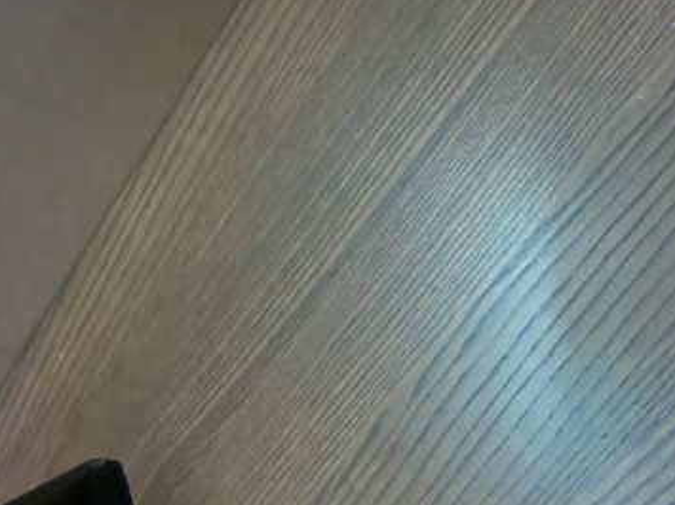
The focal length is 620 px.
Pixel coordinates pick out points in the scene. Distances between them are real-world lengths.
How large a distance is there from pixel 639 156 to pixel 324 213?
194 mm

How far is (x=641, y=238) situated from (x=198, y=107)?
305 millimetres

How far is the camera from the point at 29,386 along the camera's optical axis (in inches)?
20.66

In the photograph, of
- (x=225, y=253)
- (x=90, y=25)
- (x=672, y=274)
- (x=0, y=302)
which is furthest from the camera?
(x=0, y=302)

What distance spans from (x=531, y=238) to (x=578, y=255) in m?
0.03

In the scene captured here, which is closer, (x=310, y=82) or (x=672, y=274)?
(x=672, y=274)

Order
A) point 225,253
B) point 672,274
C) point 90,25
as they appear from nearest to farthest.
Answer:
point 672,274 < point 90,25 < point 225,253

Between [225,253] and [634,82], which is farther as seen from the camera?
[225,253]

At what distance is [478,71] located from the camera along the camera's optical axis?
0.36 m

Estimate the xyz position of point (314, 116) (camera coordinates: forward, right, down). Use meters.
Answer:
(0.407, -0.013, -0.088)

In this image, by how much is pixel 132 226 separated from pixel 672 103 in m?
0.37

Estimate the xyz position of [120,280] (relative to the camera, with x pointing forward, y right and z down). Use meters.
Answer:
(0.480, -0.159, 0.021)

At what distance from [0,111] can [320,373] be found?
0.24m

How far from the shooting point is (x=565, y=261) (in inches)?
13.28

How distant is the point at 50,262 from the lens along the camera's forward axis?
1.584 feet

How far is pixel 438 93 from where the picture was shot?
37.0 centimetres

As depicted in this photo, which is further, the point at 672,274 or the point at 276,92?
the point at 276,92

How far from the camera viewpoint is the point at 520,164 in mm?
348

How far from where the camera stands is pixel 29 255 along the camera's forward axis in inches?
18.25

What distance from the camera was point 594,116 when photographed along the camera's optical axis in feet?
1.08

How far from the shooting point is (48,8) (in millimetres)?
348

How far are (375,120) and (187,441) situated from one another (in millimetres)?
264

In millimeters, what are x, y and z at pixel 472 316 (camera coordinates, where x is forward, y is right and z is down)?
(362, 81, 38)
